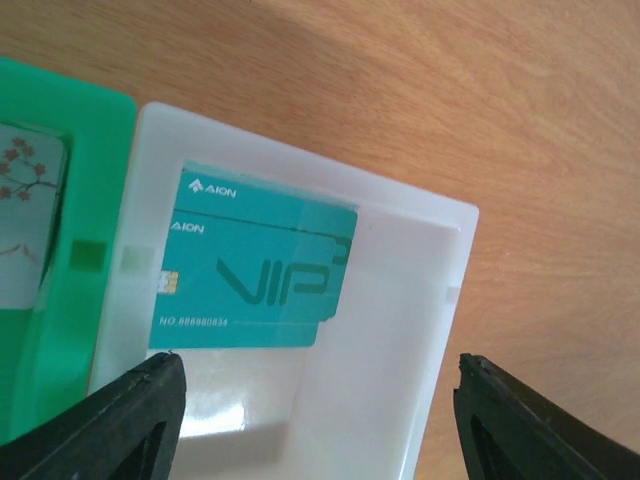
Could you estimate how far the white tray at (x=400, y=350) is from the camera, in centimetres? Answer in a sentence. The distance from the camera to the white tray at (x=400, y=350) comes out to 15.8 centimeters.
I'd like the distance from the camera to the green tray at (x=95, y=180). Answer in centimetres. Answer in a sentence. The green tray at (x=95, y=180) sits 8.2 centimeters from the camera.
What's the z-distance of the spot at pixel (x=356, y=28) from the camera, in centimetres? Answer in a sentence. In camera coordinates, the spot at pixel (x=356, y=28) has a depth of 19.6 centimeters.
